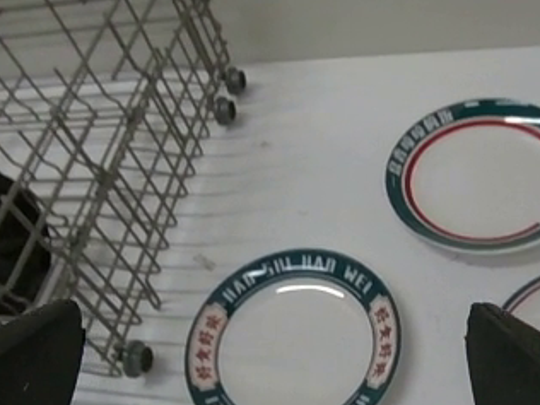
1. Give the depth of the surface at (x=284, y=233) relative to the camera.
a: 69.8 cm
b: 107.3 cm
a
2. How far away from the viewer does the surface at (x=200, y=236) sit?
a: 151.3 cm
b: 105.0 cm
c: 50.5 cm
d: 72.8 cm
d
3. i need the depth for the surface at (x=156, y=358)
a: 64.9 cm
b: 29.6 cm
a
